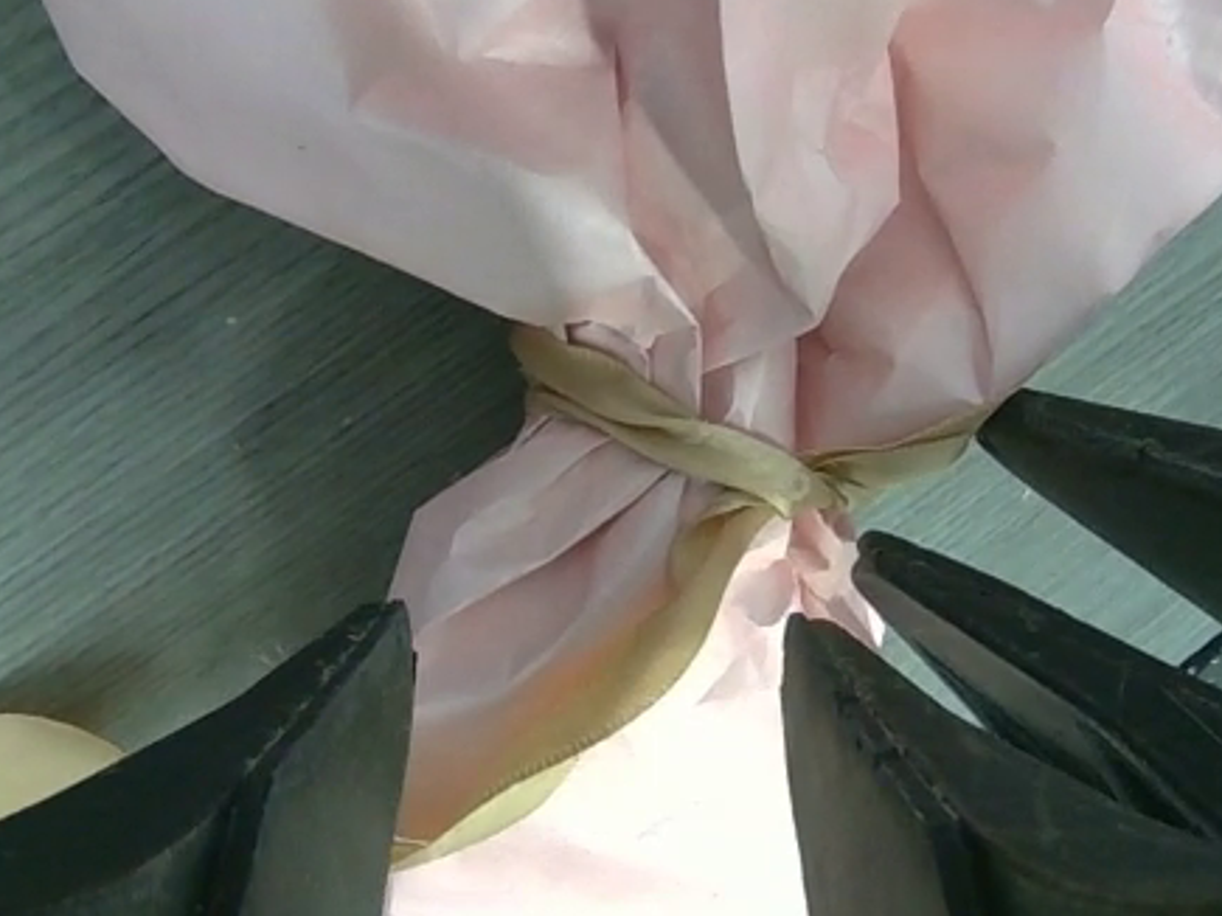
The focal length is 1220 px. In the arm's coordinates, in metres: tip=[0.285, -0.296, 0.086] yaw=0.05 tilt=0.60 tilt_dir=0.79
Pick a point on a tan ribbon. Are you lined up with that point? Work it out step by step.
Tan ribbon: pixel (599, 689)
Spot straight below the gripper: (530, 558)
Error right in the picture ≈ 0.003 m
Error up in the picture ≈ -0.014 m
Picture right, in the arm's axes = (cos(yaw), sin(yaw)) = (cos(0.05), sin(0.05)) = (0.999, 0.050)
Picture up, in the arm's axes = (-sin(yaw), cos(yaw)) = (-0.050, 0.999)
Move = error right · picture right + error up · picture up = 0.003 · (0.999, 0.050) + (-0.014) · (-0.050, 0.999) = (0.004, -0.014) m
New position = tip + move = (0.285, -0.296) + (0.004, -0.014) = (0.289, -0.310) m
Length of the move = √(0.004² + (-0.014)²) = 0.015 m
Lined up (within 0.02 m)? 0.015 < 0.02, so yes
